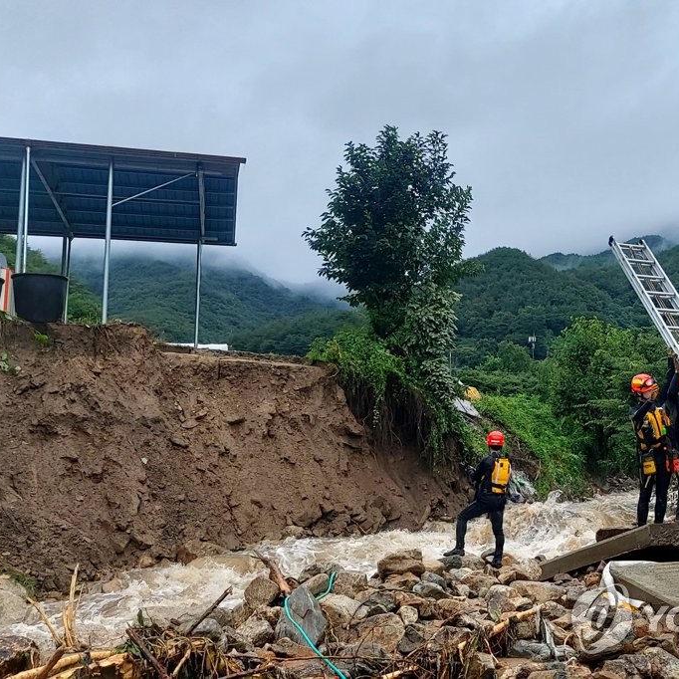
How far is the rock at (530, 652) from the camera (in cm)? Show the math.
Endpoints: (508, 648), (553, 656)
Actual size ~ 35.7 cm
Size in the image = sqrt((553 - 508)**2 + (656 - 648)**2) = 46 px
Focal length ~ 710 px
Depth = focal length * actual size / size in the image = 710 * 35.7 / 46 = 551.0 cm
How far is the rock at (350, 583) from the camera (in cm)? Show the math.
Endpoints: (333, 583), (368, 583)
Actual size ~ 37.6 cm
Size in the image = 368 - 333 = 35 px
Depth = focal length * actual size / size in the image = 710 * 37.6 / 35 = 762.7 cm
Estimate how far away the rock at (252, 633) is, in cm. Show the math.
Endpoints: (235, 631), (273, 631)
Actual size ~ 31.8 cm
Size in the image = 273 - 235 = 38 px
Depth = focal length * actual size / size in the image = 710 * 31.8 / 38 = 594.2 cm
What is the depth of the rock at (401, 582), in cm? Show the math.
Endpoints: (383, 582), (419, 582)
Actual size ~ 39.2 cm
Size in the image = 419 - 383 = 36 px
Depth = focal length * actual size / size in the image = 710 * 39.2 / 36 = 773.1 cm
